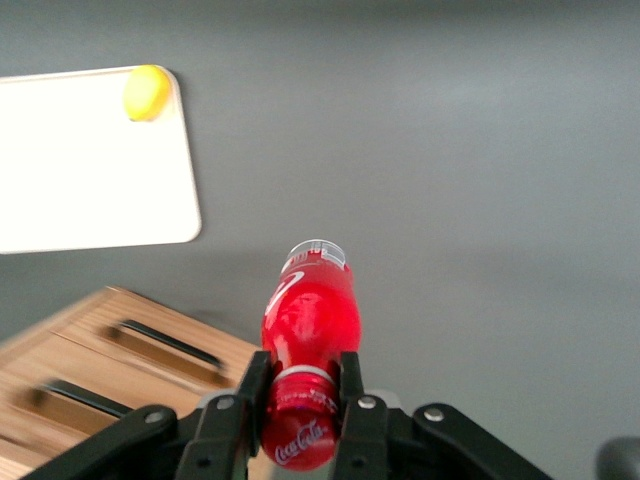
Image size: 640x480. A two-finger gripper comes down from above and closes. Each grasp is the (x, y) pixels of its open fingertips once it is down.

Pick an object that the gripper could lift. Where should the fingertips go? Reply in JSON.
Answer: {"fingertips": [[131, 68], [166, 121]]}

